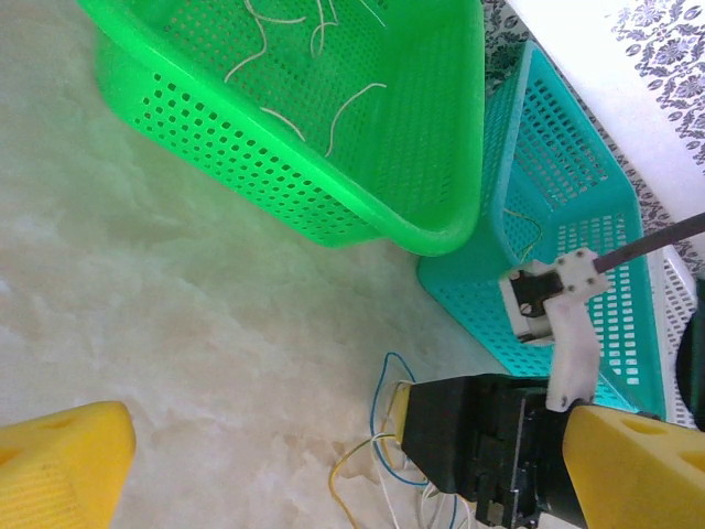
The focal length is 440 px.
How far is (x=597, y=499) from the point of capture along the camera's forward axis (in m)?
0.08

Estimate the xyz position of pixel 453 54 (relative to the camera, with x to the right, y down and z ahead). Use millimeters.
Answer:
(98, -193, 389)

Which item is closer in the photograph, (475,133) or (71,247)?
(71,247)

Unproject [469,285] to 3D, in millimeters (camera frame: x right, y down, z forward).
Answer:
(97, 14, 337)

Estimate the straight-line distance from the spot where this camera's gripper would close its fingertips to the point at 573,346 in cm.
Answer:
15.1

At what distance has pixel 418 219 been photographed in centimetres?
29.8

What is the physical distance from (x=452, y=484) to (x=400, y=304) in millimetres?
161

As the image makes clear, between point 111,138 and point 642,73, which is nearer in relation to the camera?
point 111,138

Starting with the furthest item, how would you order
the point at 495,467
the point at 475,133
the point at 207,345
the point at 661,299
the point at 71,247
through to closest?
the point at 661,299
the point at 475,133
the point at 207,345
the point at 71,247
the point at 495,467

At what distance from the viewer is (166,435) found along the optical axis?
21.4 cm

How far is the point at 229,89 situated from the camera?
18.2 cm

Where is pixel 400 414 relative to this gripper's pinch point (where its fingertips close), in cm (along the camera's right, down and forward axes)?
(3.2, 5.3, 16.5)

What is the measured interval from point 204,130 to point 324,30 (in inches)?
9.33

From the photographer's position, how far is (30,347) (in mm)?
190

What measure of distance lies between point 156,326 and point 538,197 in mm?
529

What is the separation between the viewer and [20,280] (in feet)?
0.64

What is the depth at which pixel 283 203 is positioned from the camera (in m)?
0.27

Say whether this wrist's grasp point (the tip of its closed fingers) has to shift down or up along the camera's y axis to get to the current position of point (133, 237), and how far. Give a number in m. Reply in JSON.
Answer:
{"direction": "up", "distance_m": 0.051}

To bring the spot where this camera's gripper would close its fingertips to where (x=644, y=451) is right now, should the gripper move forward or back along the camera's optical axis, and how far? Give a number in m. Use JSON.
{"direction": "back", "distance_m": 0.022}

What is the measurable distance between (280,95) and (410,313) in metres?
0.20

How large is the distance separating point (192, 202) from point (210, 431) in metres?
0.13

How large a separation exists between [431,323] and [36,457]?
1.087ft

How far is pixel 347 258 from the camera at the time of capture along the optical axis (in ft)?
1.10

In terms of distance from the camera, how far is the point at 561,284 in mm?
212

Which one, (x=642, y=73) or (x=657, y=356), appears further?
(x=642, y=73)

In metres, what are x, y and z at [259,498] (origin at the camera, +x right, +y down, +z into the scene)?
(-0.046, 0.125, 0.233)

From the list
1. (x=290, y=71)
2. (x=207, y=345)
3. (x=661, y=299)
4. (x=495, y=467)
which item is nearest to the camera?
(x=495, y=467)
